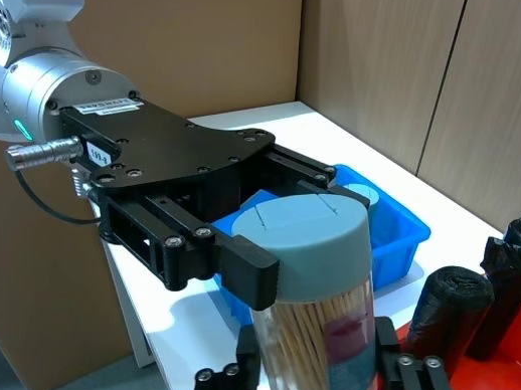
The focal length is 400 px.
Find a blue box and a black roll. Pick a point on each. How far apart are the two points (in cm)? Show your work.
Blue box: pixel (387, 228), depth: about 50.9 cm
Black roll: pixel (457, 297), depth: about 25.3 cm
Gap across the image: about 3.4 cm
Depth gap = 50.9 - 25.3 = 25.6 cm
Total distance = sqrt(gap across the image^2 + depth gap^2) = sqrt(3.4^2 + 25.6^2) = 25.8 cm
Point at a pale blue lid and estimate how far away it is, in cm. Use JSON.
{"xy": [316, 233], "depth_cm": 12.1}
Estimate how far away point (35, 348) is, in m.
0.873
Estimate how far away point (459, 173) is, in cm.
62.9
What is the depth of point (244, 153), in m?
0.174
